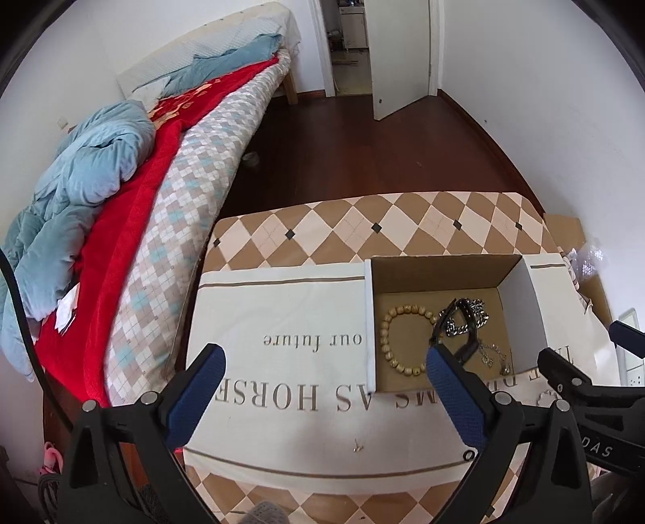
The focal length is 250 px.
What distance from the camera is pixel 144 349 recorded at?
28.5 cm

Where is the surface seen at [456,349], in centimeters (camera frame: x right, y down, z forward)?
(14.5, 8.3, 23.4)

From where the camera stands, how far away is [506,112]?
31.91 inches

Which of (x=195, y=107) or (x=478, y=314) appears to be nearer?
(x=478, y=314)

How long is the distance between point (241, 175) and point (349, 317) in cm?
119.6

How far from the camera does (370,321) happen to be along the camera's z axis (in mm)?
197

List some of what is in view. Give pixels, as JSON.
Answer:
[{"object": "band", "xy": [456, 319]}, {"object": "bead bracelet", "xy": [385, 344]}]

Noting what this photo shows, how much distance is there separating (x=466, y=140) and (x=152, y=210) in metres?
1.580

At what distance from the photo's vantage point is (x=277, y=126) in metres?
1.456

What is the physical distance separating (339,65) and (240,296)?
3.278m

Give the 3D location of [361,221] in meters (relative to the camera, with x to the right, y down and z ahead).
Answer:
(0.052, -0.073, 0.340)

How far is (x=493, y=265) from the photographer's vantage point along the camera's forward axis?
0.222 meters

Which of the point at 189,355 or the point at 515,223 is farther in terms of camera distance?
the point at 515,223

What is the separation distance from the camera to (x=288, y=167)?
1.171 metres

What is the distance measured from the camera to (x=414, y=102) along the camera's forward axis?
1.472 m

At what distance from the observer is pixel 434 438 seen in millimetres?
193

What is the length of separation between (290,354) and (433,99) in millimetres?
2148

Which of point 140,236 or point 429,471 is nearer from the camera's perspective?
point 429,471
